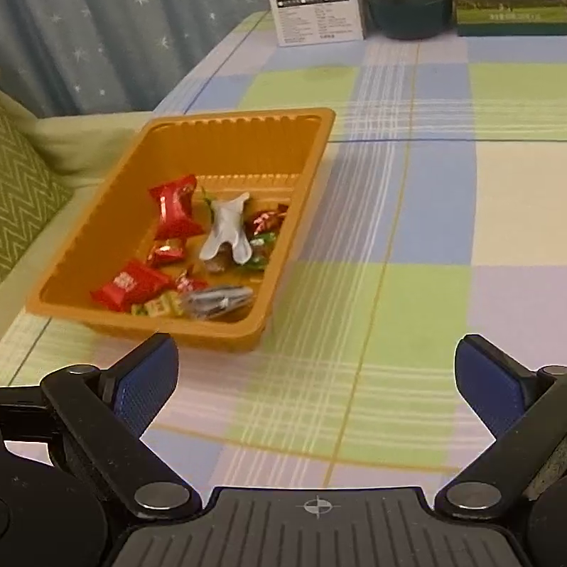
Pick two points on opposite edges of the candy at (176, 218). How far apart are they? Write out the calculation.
Physical size ~ 5.9 cm
Edge pixels: (171, 181), (180, 239)
Size in pixels = sqrt((180 - 171)**2 + (239 - 181)**2) = 59 px
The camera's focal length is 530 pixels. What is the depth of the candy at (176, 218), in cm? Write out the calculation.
Depth = focal length * physical size / size in pixels = 530 * 5.9 / 59 = 53.0 cm
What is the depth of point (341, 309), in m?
0.413
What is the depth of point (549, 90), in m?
0.584
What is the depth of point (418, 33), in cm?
73.1
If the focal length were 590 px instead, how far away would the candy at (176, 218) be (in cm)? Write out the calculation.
Depth = focal length * physical size / size in pixels = 590 * 5.9 / 59 = 59.0 cm
